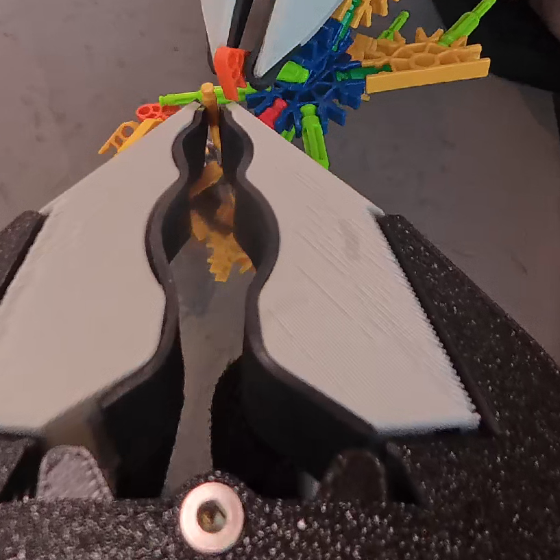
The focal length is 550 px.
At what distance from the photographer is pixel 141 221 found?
0.093m

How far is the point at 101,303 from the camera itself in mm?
79

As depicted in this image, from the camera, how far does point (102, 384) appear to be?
0.070 m

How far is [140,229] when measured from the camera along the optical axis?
0.091 metres

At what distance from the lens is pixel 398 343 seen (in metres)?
0.080

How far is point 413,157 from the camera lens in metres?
0.267

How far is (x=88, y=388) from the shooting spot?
0.228 feet

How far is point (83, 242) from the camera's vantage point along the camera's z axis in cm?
8.8

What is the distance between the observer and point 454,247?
0.871 feet
